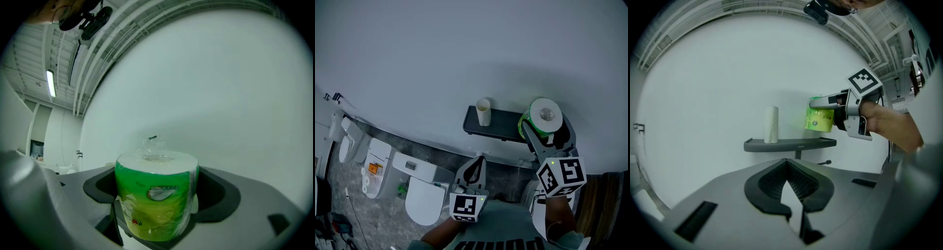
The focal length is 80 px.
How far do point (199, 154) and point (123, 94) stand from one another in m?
0.39

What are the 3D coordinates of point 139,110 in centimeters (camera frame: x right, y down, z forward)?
(-5.5, -4.5, 23.9)

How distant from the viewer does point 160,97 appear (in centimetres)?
19.8

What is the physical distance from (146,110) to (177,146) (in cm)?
13.2

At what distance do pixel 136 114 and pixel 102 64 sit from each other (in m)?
1.71

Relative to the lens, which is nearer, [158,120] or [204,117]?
[204,117]

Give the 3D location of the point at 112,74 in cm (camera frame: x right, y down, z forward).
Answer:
(-55.3, -63.4, 77.1)

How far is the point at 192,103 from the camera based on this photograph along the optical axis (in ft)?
0.47

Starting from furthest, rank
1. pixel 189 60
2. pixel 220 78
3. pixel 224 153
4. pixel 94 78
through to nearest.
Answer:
pixel 94 78, pixel 189 60, pixel 220 78, pixel 224 153

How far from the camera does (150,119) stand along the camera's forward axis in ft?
0.67

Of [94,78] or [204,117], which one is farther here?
[94,78]

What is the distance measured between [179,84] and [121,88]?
0.36 metres

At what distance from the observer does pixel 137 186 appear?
0.05m

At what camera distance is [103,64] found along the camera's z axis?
104.3cm

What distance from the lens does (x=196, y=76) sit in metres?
0.15

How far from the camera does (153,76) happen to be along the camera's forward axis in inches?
9.40

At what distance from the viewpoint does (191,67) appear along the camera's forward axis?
16.0 cm

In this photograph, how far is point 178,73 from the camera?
0.591ft

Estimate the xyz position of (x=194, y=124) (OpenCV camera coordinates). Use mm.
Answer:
(72, -1, 134)

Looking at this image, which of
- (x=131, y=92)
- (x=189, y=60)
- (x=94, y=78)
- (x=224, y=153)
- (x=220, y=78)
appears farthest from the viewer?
(x=94, y=78)

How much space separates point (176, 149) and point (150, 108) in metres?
0.13

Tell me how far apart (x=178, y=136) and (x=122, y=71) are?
65.9 cm

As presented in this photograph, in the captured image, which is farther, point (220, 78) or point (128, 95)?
point (128, 95)
